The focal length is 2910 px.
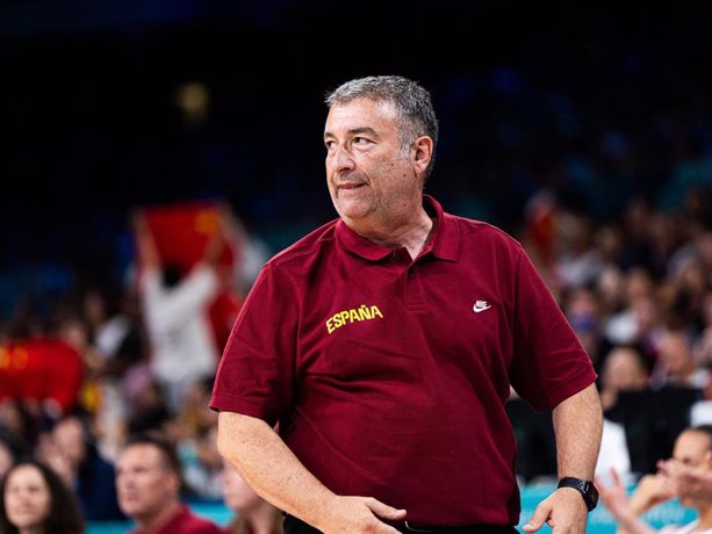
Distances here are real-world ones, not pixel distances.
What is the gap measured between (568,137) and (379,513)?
21190 mm

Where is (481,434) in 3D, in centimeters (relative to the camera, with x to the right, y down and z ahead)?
(29, 39, 667)

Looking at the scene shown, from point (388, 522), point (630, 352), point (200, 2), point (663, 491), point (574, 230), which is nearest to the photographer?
point (388, 522)

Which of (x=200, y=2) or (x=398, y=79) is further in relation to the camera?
(x=200, y=2)

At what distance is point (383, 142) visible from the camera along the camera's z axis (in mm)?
6738

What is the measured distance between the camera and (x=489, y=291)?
6.88m

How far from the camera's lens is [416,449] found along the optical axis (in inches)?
257

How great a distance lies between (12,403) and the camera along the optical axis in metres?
21.4

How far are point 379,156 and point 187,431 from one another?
41.2 ft

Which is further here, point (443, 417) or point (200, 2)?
point (200, 2)

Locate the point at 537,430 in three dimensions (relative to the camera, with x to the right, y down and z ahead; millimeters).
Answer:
(795, 716, 12748)

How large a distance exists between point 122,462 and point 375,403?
5356mm

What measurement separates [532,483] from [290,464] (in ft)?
20.7

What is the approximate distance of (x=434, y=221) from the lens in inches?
280

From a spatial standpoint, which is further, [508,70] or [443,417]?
[508,70]

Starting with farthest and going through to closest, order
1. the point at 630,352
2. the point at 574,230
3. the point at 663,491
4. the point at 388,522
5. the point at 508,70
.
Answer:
the point at 508,70
the point at 574,230
the point at 630,352
the point at 663,491
the point at 388,522

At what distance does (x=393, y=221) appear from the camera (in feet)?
22.6

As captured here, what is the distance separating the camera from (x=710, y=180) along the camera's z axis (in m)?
23.6

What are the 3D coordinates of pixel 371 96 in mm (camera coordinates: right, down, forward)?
(35, -396, 6766)

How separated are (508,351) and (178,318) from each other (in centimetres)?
1607

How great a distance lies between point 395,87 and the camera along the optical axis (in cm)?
684

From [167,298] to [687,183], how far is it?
4454 mm

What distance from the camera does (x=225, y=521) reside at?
1364 cm
